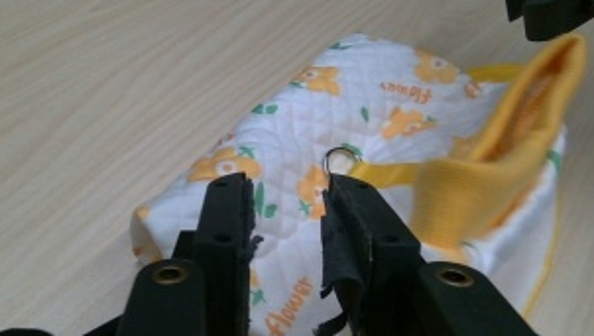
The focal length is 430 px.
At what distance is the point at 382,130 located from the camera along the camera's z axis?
0.753ft

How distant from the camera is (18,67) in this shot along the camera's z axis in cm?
23.7

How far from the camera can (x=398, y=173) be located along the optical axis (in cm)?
21.2

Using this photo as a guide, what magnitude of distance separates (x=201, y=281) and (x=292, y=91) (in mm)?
163

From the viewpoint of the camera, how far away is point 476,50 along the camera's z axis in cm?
33.1

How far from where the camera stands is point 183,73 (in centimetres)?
25.9

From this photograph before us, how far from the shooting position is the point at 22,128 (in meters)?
0.211

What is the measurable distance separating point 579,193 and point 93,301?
0.264 m

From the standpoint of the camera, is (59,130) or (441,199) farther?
(59,130)

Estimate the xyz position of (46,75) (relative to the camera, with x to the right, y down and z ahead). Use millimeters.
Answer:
(-146, -54, 237)

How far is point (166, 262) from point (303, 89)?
0.162 m

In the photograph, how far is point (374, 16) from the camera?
0.334 meters

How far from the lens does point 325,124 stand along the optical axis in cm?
21.5

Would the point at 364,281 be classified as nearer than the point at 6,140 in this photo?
Yes

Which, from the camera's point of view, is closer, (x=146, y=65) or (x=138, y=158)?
(x=138, y=158)

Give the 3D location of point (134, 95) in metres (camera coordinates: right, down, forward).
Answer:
(-0.094, -0.042, 0.241)
